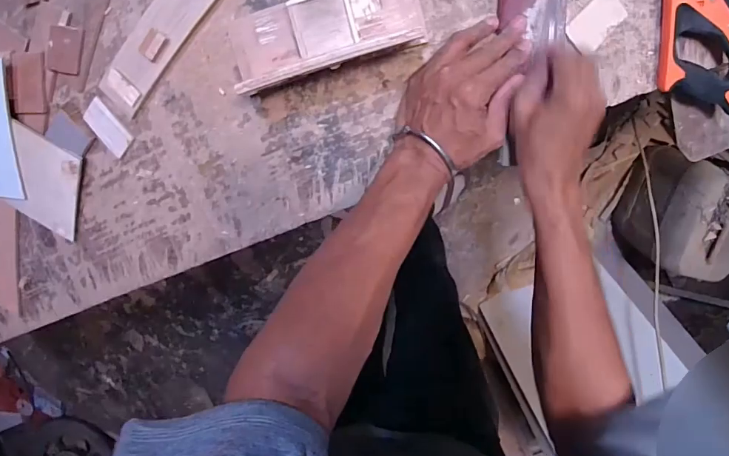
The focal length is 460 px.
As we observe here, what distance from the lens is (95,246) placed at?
47.7 cm

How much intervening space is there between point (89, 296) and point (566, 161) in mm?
565

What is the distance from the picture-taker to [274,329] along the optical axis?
277mm

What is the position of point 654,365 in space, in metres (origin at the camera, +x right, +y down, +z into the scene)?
(0.645, 0.344, 0.865)

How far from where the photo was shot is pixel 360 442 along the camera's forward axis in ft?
1.47

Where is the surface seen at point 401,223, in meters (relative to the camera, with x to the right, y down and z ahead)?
(0.029, -0.003, 0.350)

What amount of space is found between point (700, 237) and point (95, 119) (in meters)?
1.19

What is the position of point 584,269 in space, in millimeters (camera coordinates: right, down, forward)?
(179, 38, 344)

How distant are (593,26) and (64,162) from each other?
22.68 inches

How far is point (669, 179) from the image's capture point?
92.2 centimetres

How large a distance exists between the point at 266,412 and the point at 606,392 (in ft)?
0.86

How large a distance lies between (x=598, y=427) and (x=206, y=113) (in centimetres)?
43.9

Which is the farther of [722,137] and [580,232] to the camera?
[722,137]

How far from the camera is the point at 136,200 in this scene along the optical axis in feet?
1.49

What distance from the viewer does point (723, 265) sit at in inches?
35.02

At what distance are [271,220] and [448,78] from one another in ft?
0.74

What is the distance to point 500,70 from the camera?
1.196 ft

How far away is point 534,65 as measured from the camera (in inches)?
14.70

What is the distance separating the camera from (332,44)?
0.37 meters
